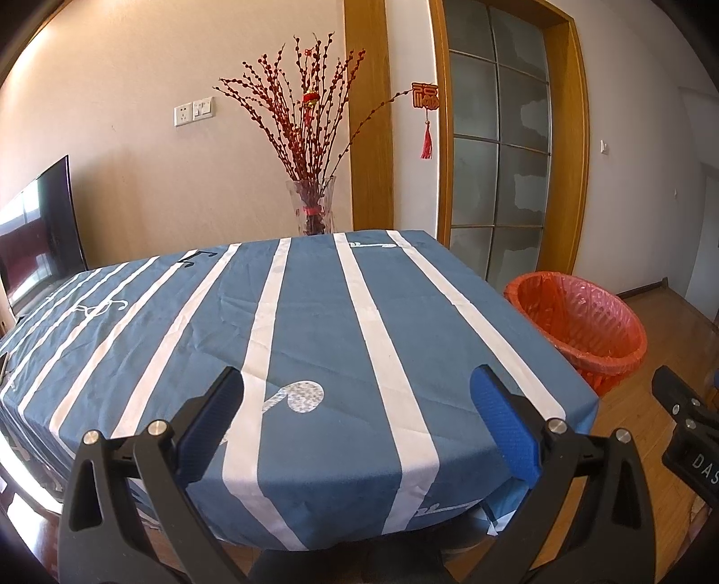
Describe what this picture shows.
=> A table with a blue and white striped cloth stands in a room, with a vase of red-berried stems behind it, a red bin to the right, a dark screen to the left and two gripper jaws in front.
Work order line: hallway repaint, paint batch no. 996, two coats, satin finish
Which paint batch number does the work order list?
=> Batch no. 996
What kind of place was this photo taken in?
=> It was taken indoors, in what looks like a room of a home.
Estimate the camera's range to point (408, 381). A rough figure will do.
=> 10 in
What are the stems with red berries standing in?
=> They are standing in a clear vase.
